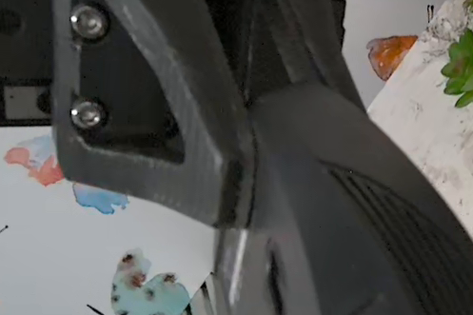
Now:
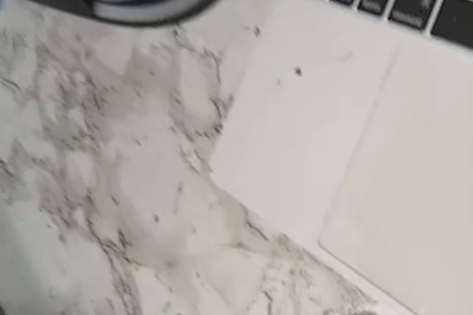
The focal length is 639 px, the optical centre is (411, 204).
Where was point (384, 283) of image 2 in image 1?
out of view
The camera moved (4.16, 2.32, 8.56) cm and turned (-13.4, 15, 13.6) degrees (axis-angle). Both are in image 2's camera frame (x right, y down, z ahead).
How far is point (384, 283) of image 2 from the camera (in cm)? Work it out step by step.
Match in image 1: out of view, so can't triangulate
Depth by eye ≈ 23.8 cm
